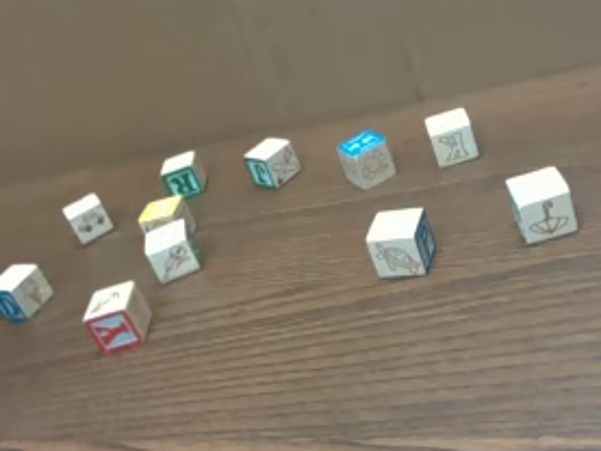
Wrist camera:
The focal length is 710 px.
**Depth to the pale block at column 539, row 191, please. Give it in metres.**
0.396

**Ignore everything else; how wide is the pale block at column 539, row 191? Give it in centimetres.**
3.3

